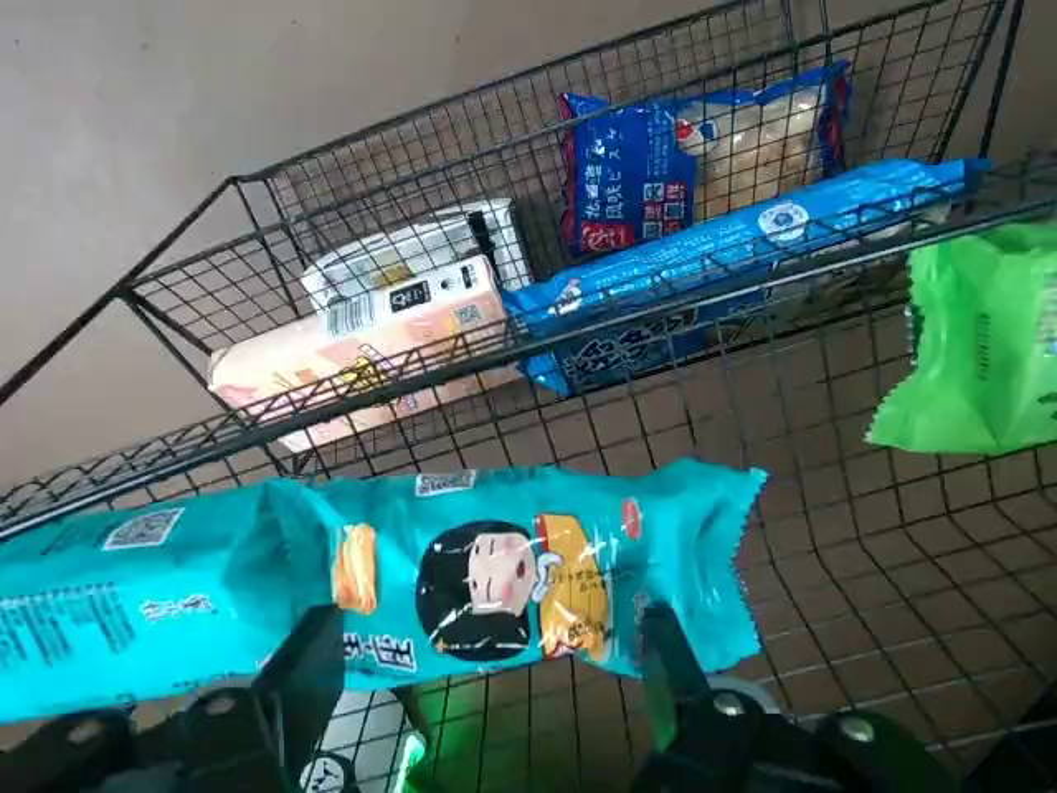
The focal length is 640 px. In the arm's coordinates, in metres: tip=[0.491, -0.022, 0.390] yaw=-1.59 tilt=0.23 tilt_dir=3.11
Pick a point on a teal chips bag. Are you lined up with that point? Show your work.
Teal chips bag: at (496, 574)
Where the gripper would land: (495, 623)
Gap right in the picture ≈ 0.002 m
Gap up in the picture ≈ 0.018 m
Picture right, in the arm's axes = (cos(yaw), sin(yaw)) = (cos(-1.59), sin(-1.59)) = (-0.019, -1.000)
Picture up, in the arm's axes = (-sin(yaw), cos(yaw)) = (1.000, -0.019)
Move = gap right × picture right + gap up × picture up = 0.002 × (-0.019, -1.000) + 0.018 × (1.000, -0.019) = (0.018, -0.002) m
Target = tip + move = (0.491, -0.022) + (0.018, -0.002) = (0.509, -0.024) m
Length of the move = √(0.018² + (-0.002)²) = 0.018 m
Lined up (within 0.02 m)? 0.018 < 0.02, so yes
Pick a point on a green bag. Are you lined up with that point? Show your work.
Green bag: at (973, 347)
Where the gripper would land: (495, 623)
Gap right in the picture ≈ 0.106 m
Gap up in the picture ≈ 0.067 m
Picture right, in the arm's axes = (cos(yaw), sin(yaw)) = (cos(-1.59), sin(-1.59)) = (-0.019, -1.000)
Picture up, in the arm's axes = (-sin(yaw), cos(yaw)) = (1.000, -0.019)
Move = gap right × picture right + gap up × picture up = 0.106 × (-0.019, -1.000) + 0.067 × (1.000, -0.019) = (0.065, -0.107) m
Target = tip + move = (0.491, -0.022) + (0.065, -0.107) = (0.556, -0.129) m
Length of the move = √(0.065² + (-0.107)²) = 0.125 m
Lined up (within 0.02 m)? 0.125 ≥ 0.02, so no
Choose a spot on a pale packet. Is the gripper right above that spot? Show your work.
Pale packet: at (398, 322)
Where the gripper would land: (495, 623)
Gap right in the picture ≈ -0.058 m
Gap up in the picture ≈ 0.032 m
Picture right, in the arm's axes = (cos(yaw), sin(yaw)) = (cos(-1.59), sin(-1.59)) = (-0.019, -1.000)
Picture up, in the arm's axes = (-sin(yaw), cos(yaw)) = (1.000, -0.019)
Move = gap right × picture right + gap up × picture up = -0.058 × (-0.019, -1.000) + 0.032 × (1.000, -0.019) = (0.033, 0.057) m
Target = tip + move = (0.491, -0.022) + (0.033, 0.057) = (0.524, 0.035) m
Length of the move = √(0.033² + 0.057²) = 0.066 m
Lined up (within 0.02 m)? 0.066 ≥ 0.02, so no
